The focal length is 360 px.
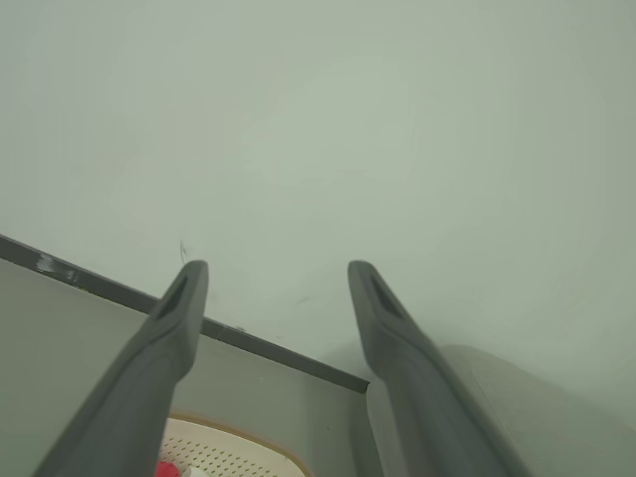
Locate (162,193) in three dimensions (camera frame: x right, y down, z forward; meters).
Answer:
(-0.246, -0.072, 0.546)

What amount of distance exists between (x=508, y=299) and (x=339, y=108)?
53.9 centimetres

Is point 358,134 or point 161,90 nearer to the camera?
point 161,90

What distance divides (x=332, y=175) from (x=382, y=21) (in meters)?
0.22

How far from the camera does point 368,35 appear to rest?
17.89 inches

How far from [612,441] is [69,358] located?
92.9 centimetres

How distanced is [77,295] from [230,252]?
0.971 feet

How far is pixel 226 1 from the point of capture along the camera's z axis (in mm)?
411

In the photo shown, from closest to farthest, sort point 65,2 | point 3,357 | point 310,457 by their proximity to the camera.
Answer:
point 65,2
point 3,357
point 310,457

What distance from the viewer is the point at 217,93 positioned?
1.544ft

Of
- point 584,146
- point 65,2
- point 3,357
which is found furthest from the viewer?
point 584,146

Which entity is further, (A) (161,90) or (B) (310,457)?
(B) (310,457)

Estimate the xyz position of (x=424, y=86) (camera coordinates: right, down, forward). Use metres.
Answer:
(0.149, -0.212, 0.501)

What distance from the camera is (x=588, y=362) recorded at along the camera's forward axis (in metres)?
0.93

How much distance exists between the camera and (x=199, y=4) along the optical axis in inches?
16.07

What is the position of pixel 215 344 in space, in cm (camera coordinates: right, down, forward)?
(-21.2, 22.0, 73.8)

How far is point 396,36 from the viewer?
45.9cm

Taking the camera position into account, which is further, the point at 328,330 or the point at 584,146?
the point at 328,330

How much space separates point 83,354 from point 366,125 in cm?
57.6

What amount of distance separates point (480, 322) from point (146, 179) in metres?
0.72

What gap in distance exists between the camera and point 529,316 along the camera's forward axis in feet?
2.64

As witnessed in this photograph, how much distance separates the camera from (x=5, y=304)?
1.722ft

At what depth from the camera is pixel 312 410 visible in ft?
2.56
